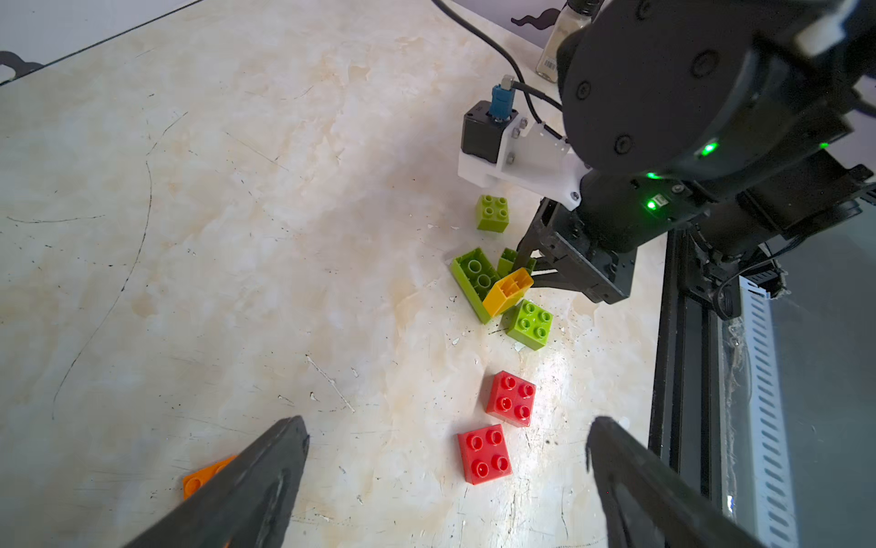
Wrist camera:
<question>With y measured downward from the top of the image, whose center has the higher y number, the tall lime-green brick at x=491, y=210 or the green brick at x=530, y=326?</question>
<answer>the green brick</answer>
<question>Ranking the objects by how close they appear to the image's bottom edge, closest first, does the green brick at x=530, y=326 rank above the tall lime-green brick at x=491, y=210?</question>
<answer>yes</answer>
